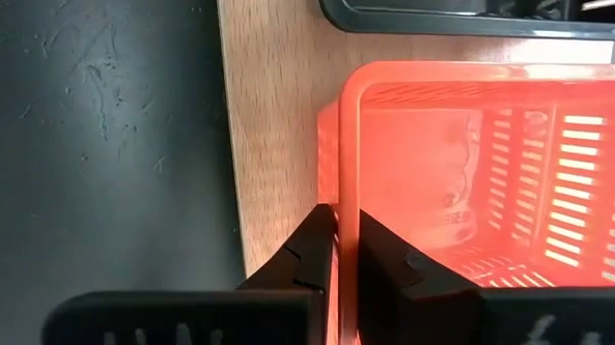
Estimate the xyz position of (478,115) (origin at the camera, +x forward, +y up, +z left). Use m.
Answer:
(0.164, 0.028, -0.084)

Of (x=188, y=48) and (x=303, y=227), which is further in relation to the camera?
(x=188, y=48)

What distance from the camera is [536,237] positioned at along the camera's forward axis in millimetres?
171

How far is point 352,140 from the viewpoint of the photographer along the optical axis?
0.08m

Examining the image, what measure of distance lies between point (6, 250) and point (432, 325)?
29.6 cm

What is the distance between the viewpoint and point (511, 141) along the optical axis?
16.6cm

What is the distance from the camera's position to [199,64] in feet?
0.82

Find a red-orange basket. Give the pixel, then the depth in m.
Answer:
[500,188], 0.172 m

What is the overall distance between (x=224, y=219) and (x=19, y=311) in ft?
0.51

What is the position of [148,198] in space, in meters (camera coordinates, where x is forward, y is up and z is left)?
(0.257, -0.020, 0.120)

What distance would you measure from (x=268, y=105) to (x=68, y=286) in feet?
0.77

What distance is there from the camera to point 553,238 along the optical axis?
16.7cm

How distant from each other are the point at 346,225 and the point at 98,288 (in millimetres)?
257

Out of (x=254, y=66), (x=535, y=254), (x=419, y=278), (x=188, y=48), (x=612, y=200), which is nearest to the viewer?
(x=419, y=278)

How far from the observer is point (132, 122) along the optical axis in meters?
0.24

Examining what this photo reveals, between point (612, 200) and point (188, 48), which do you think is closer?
point (612, 200)

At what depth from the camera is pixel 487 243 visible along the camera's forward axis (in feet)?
0.58

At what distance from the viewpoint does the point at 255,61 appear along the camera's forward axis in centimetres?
12.0
